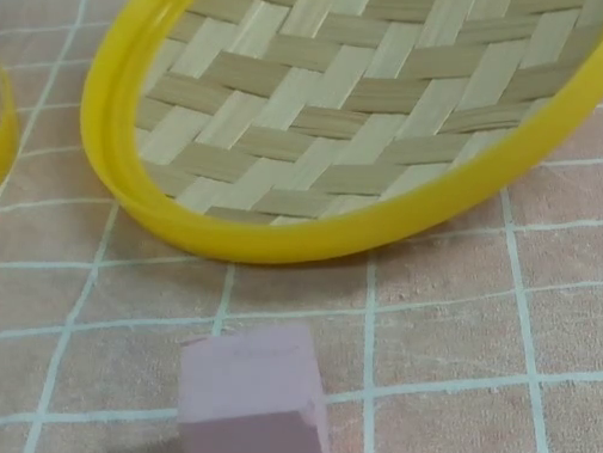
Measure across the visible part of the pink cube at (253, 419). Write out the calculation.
Real size ≈ 3.7 cm
Edges: (179, 429), (324, 411)
Apparent size = √((324 − 179)² + (429 − 411)²) = 146 px
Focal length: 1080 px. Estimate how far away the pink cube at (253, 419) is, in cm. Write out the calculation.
Distance = focal length × real size / apparent size = 1080 × 3.7 / 146 = 27.4 cm
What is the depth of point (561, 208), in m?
0.384
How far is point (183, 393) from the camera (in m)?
0.276
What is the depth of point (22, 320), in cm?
35.9
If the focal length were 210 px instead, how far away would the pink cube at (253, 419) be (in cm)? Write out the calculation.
Distance = focal length × real size / apparent size = 210 × 3.7 / 146 = 5.3 cm
